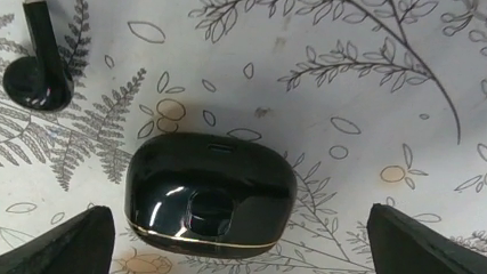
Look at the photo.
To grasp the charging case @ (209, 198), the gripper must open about 5 cm.
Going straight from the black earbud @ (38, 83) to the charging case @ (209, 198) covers 6 cm.
